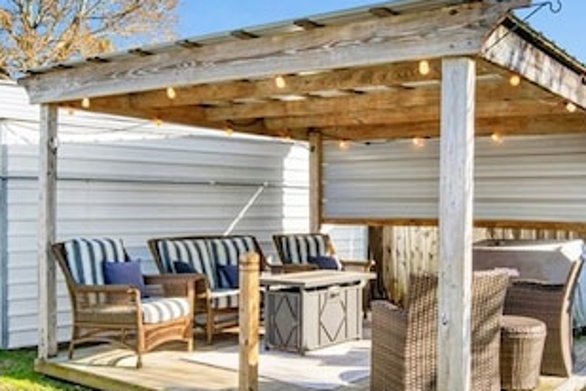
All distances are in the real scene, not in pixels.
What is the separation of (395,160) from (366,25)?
188 inches

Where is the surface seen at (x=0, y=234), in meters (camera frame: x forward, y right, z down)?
(6.60, -2.93, 0.40)

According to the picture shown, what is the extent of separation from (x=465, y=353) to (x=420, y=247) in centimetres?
534

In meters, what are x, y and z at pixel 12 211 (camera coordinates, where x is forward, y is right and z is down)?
(6.66, -2.84, 0.17)

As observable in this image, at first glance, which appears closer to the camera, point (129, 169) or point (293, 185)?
point (129, 169)

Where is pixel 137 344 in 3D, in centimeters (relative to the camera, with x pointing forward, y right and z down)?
(541, -130, 126)

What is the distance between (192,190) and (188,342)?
242 cm

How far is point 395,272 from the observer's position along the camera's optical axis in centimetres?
884

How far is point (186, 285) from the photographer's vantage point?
606 centimetres

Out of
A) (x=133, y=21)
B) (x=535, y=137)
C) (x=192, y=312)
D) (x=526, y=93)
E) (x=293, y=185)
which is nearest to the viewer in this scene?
(x=526, y=93)

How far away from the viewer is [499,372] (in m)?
4.37

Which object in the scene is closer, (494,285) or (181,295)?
(494,285)

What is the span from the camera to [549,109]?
5734mm

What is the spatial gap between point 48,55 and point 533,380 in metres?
13.6

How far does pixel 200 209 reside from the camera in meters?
8.00

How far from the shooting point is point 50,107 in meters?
5.72

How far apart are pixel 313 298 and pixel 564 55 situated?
2.93 m

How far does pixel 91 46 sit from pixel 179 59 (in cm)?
1182

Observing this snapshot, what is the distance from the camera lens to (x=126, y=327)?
5.46m

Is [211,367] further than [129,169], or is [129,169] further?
[129,169]

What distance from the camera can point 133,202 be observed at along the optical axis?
7403 mm

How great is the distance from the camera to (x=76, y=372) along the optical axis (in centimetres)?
529

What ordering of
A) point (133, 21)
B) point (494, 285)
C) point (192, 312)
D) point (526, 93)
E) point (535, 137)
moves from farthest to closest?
point (133, 21) → point (535, 137) → point (192, 312) → point (526, 93) → point (494, 285)
